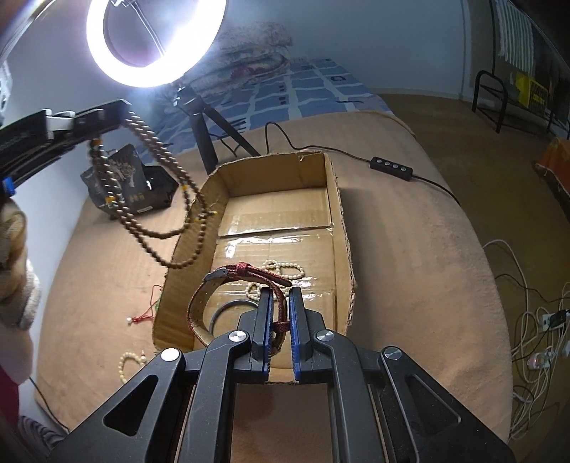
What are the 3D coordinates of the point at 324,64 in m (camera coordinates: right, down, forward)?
(0.241, -0.935, 0.907)

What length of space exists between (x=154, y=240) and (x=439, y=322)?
430 millimetres

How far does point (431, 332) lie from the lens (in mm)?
166

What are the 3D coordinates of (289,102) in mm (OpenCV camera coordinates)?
(29, -417, 592)

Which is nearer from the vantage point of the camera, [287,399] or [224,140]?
[287,399]

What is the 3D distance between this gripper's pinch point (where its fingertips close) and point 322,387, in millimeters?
117

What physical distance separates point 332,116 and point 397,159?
0.210 m

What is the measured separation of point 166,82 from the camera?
23.1 cm

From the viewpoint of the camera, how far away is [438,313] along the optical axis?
0.572 feet

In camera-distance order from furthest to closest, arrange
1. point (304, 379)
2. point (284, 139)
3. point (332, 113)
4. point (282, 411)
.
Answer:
point (332, 113)
point (284, 139)
point (282, 411)
point (304, 379)

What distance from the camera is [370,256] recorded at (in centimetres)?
23.3

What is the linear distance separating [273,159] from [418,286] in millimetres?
240

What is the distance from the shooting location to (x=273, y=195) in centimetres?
32.0

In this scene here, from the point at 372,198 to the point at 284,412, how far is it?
0.917 ft

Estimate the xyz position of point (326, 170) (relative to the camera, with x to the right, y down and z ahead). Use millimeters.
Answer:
(61, -88, 279)

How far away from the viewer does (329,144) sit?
0.381 meters

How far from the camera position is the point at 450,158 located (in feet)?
2.417

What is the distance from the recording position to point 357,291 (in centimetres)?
21.4

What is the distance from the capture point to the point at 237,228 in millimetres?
296

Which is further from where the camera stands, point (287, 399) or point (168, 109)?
point (168, 109)

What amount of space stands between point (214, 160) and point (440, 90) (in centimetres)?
187.2

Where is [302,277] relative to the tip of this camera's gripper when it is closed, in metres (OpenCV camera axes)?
(0.023, 0.008, 0.104)

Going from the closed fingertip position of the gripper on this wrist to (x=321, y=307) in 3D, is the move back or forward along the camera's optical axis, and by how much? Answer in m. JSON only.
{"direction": "forward", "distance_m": 0.079}

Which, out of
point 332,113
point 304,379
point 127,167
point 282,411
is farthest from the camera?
point 332,113

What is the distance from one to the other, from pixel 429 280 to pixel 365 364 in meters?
0.190

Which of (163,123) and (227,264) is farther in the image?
(163,123)

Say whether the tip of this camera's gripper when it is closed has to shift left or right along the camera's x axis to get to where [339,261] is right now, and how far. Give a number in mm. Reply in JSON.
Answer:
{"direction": "right", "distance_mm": 57}
